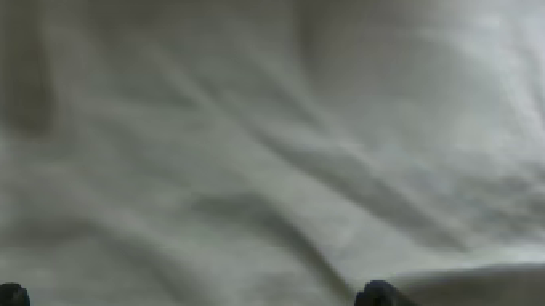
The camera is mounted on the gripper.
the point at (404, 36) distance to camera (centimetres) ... 14.9
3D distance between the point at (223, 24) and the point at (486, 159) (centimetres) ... 9.2
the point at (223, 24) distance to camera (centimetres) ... 13.3
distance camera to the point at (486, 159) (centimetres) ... 16.9
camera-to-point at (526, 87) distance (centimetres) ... 16.5
